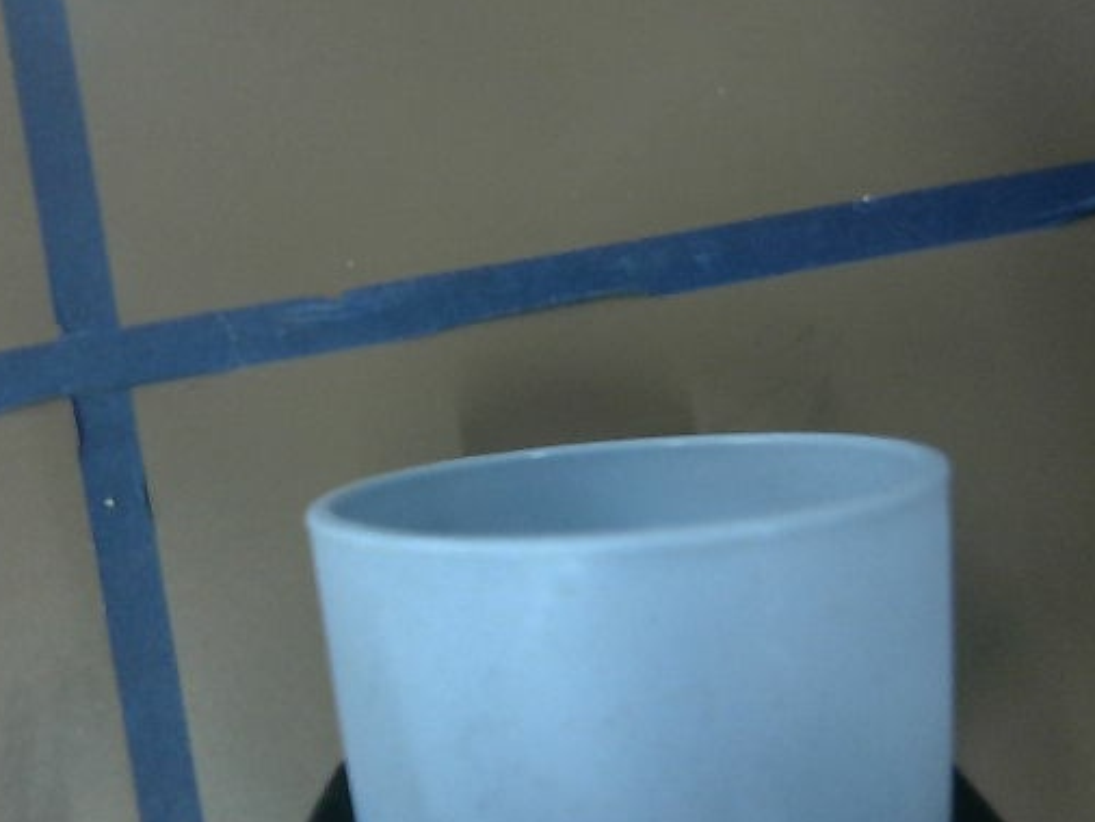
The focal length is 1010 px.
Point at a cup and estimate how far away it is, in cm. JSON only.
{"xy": [641, 671], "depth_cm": 10.9}
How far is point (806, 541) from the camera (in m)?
0.12
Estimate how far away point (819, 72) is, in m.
0.17
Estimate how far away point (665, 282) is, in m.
0.17
